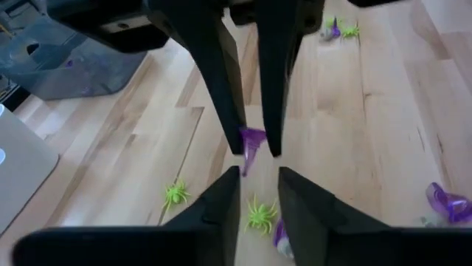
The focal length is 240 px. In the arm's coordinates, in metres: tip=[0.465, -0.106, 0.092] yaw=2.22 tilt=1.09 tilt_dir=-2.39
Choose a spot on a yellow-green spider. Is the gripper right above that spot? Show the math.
Yellow-green spider: pixel (261, 214)
Spot straight below the gripper: (276, 241)
Offset right in the image ≈ -0.010 m
Offset up in the image ≈ 0.021 m
Image right, in the arm's axes = (cos(yaw), sin(yaw)) = (cos(2.22), sin(2.22)) = (-0.605, 0.797)
Image up, in the arm's axes = (-sin(yaw), cos(yaw)) = (-0.797, -0.605)
Move = offset right · image right + offset up · image up = -0.010 · (-0.605, 0.797) + 0.021 · (-0.797, -0.605) = (-0.011, -0.021) m
Goal = tip + move = (0.465, -0.106) + (-0.011, -0.021) = (0.454, -0.127) m
Distance to move = √((-0.011)² + (-0.021)²) = 0.024 m
Lined up (within 0.02 m)? 0.024 ≥ 0.02, so no
